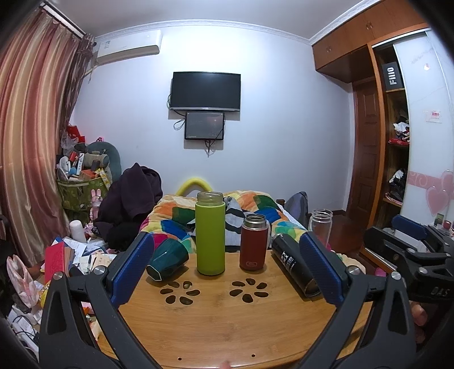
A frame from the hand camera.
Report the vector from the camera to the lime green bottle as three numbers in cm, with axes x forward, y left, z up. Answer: [33.2, 3.2, -4.3]
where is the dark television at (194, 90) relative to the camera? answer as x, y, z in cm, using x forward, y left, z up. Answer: [163.2, 34.2, 97.6]
